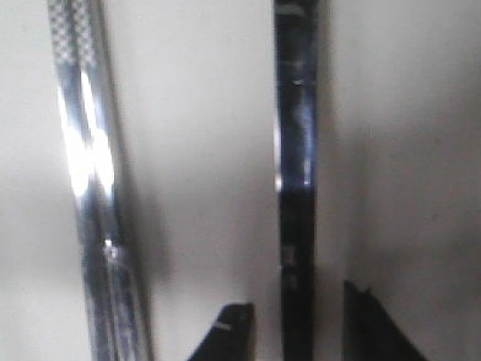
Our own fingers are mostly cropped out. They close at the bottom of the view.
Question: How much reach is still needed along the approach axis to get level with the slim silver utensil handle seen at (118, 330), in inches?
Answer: 0.6 in

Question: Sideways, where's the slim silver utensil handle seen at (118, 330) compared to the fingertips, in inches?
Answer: 1.6 in left

